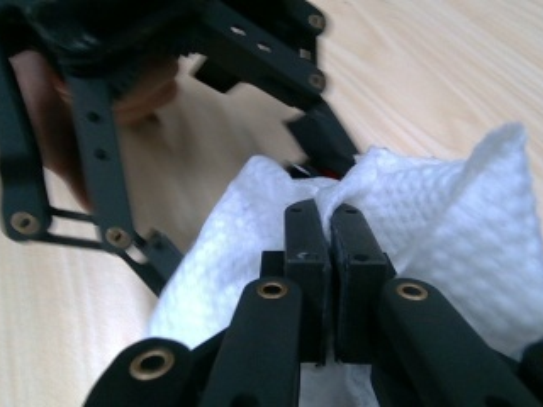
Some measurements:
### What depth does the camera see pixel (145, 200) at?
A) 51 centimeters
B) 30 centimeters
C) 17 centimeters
C

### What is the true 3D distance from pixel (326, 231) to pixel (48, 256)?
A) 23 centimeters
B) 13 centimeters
B

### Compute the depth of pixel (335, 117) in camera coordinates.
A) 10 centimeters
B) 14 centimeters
B

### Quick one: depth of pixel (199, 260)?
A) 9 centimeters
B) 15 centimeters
A

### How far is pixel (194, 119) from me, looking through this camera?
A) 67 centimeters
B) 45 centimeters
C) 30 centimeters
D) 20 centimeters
D

